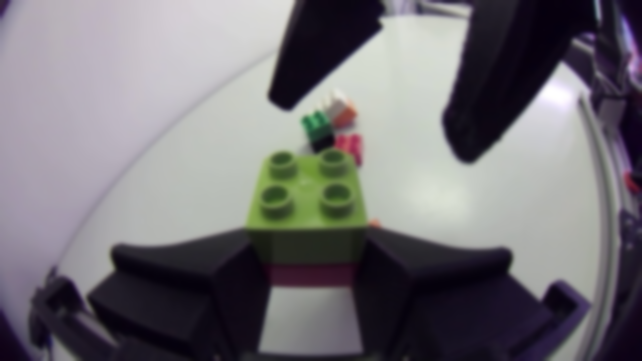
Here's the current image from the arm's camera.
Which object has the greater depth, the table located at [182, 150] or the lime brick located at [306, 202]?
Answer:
The table.
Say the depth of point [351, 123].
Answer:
319 mm.
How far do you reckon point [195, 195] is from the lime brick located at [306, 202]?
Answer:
306 mm.
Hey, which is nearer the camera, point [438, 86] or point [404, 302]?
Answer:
Point [404, 302].
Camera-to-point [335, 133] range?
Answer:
313 mm.
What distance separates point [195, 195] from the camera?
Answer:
311 mm.
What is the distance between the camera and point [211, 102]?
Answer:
559 mm.
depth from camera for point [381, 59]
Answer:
452 mm.
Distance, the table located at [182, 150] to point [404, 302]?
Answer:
486 mm.
